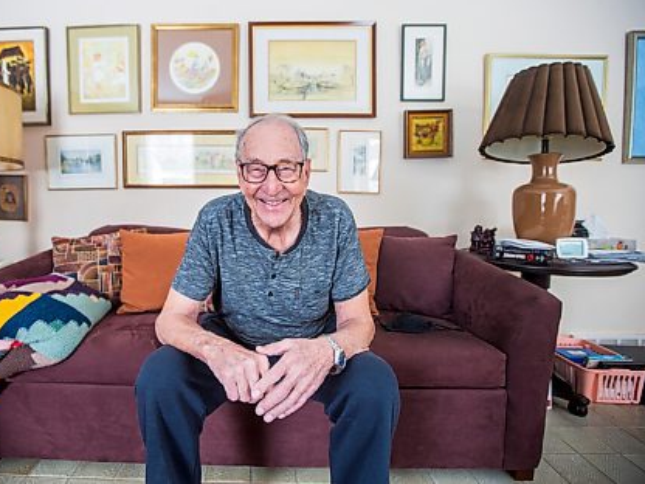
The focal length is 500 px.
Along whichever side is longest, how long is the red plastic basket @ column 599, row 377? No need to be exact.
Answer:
I'd say 0.4 metres.
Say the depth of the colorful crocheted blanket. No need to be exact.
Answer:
It's 1.6 metres away.
